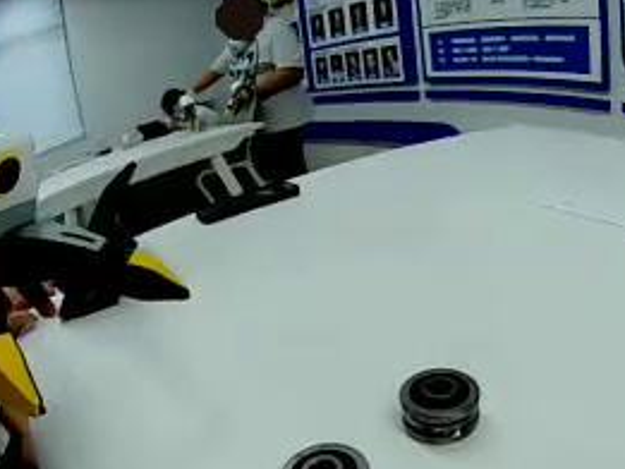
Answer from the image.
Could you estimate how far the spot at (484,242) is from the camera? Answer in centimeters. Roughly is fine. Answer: 47
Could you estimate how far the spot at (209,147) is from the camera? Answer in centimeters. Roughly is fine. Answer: 215
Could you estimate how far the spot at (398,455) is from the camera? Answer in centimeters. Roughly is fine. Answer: 22
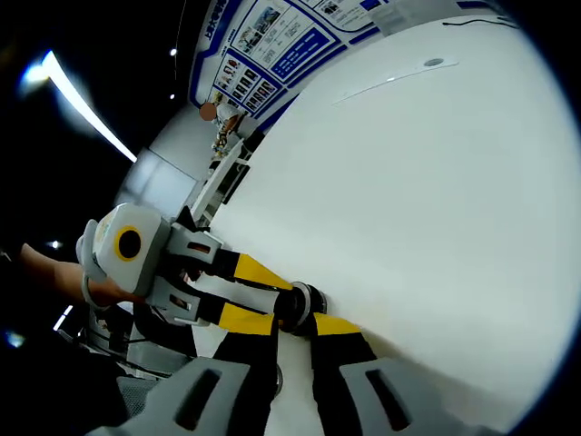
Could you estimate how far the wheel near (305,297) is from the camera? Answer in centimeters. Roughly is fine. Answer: 13
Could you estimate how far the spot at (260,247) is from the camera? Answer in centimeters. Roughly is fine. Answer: 27
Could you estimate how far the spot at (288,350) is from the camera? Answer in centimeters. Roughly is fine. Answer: 14
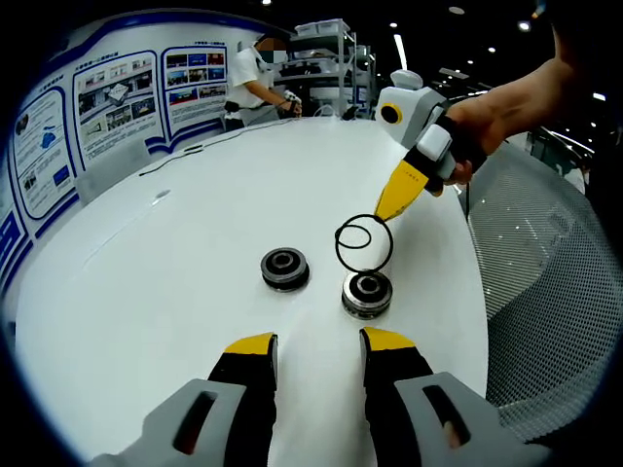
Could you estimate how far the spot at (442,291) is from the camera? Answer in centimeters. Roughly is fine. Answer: 17
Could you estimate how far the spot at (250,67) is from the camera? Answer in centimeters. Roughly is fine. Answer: 101
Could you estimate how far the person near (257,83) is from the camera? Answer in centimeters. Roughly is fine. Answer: 109
